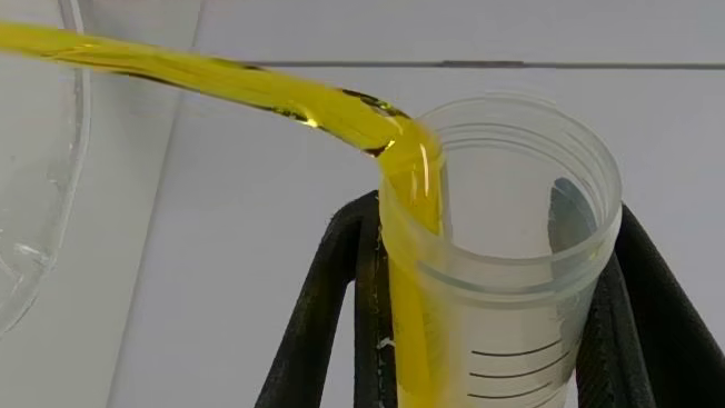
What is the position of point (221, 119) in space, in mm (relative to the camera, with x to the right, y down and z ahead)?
(-79, -47, 423)

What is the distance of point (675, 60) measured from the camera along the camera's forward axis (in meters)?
0.39

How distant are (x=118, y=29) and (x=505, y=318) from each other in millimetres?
313

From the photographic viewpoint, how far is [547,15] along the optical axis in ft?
1.37

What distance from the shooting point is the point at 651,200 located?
0.36m

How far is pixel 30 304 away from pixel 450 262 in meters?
0.25

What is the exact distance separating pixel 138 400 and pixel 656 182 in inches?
11.01

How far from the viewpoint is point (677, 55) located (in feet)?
1.29

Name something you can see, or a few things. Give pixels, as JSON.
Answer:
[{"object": "clear test tube", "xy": [497, 322]}]

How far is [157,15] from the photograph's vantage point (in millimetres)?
406

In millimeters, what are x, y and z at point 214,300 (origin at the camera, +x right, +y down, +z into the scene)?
(-74, 49, 372)

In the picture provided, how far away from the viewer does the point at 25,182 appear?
292 millimetres

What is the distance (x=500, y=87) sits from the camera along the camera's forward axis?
15.82 inches

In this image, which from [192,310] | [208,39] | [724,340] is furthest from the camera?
[208,39]

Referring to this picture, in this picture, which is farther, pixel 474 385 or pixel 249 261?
pixel 249 261

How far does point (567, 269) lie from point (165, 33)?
36.2cm

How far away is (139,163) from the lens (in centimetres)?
38.5

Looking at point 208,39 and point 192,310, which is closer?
point 192,310
